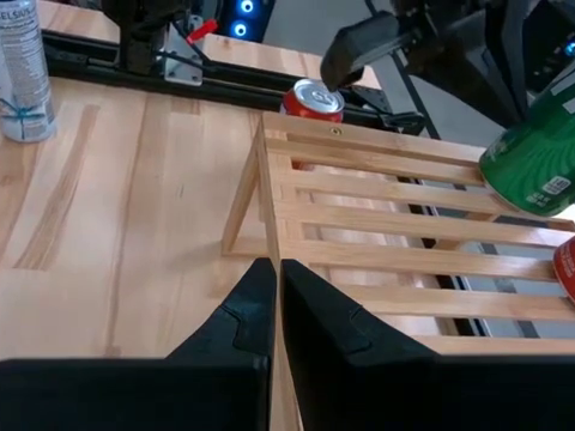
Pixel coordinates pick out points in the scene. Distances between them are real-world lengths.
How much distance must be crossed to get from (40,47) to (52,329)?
25.9 centimetres

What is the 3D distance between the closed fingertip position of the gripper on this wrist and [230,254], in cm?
29.1

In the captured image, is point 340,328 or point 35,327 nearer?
point 340,328

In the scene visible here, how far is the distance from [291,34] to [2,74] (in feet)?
8.214

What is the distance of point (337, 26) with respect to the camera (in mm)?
2868

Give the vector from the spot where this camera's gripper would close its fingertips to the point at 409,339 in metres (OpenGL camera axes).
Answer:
(0.020, -0.003, 0.045)

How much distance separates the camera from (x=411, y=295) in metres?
0.219

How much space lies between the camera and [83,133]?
43.2 cm

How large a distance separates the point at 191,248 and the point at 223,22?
5.832 ft

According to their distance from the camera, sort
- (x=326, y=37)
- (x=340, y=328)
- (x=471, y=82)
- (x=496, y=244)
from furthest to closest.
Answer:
(x=326, y=37), (x=496, y=244), (x=471, y=82), (x=340, y=328)

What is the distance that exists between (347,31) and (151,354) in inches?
10.99

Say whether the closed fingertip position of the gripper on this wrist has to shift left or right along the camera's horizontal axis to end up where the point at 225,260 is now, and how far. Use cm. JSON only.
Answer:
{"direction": "left", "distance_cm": 6.3}

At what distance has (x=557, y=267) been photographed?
0.848ft

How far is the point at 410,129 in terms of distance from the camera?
24.12 inches

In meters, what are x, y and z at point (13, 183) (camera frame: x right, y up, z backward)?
(-0.276, 0.032, -0.364)

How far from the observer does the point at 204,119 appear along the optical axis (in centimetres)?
51.3

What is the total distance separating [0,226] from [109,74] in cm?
25.0

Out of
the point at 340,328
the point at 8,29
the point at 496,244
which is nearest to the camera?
the point at 340,328

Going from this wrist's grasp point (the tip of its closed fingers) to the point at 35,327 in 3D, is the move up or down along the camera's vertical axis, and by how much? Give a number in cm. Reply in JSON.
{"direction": "down", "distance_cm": 7.3}

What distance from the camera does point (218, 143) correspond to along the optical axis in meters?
0.493

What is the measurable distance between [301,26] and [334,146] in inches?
106.47

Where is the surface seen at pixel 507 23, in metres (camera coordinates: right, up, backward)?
(0.132, 0.116, -0.247)

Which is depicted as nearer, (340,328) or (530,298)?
(340,328)

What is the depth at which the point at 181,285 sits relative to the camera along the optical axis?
359 millimetres

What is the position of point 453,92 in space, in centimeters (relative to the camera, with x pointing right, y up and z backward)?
(11.1, 8.3, -27.3)

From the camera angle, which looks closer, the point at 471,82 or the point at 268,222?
the point at 268,222

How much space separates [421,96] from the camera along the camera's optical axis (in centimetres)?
256.2
